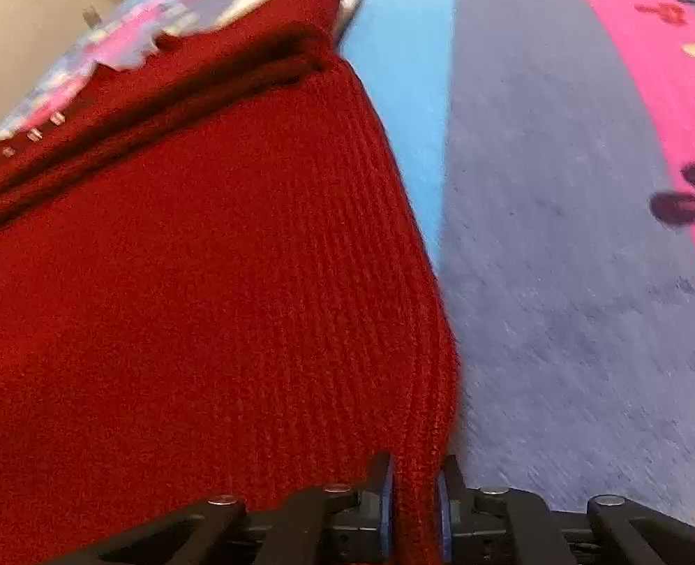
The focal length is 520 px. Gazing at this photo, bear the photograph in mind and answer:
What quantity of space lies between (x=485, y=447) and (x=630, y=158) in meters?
0.175

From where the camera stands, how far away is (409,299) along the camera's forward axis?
0.209 meters

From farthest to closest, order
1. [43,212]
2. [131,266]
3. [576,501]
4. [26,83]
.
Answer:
[26,83] → [43,212] → [131,266] → [576,501]

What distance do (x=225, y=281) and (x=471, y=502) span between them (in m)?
0.188

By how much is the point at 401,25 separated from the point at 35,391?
0.396 metres

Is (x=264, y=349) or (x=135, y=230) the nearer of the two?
(x=264, y=349)

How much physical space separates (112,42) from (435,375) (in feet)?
2.833

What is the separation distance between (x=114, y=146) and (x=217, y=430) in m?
0.301

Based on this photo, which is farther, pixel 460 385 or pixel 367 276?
pixel 367 276

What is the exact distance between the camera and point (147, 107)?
1.274 feet

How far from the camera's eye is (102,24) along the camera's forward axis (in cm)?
93.3

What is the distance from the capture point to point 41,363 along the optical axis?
257 mm

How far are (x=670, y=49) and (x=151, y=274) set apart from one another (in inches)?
15.14

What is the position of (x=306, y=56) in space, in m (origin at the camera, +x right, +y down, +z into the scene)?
(-0.034, -0.169, 0.366)

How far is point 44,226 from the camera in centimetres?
36.7

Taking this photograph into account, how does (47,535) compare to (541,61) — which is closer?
(47,535)

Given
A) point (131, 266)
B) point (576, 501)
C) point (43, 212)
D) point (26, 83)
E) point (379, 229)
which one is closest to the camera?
point (576, 501)

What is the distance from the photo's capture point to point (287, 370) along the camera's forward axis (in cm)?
20.3

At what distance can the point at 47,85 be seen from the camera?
76.8cm

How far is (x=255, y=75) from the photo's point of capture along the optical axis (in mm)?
371

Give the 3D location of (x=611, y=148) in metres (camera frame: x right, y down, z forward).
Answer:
(0.140, -0.076, 0.251)

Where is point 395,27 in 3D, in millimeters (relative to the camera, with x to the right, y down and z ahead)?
(36, -227, 423)

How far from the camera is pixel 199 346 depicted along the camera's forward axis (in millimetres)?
234
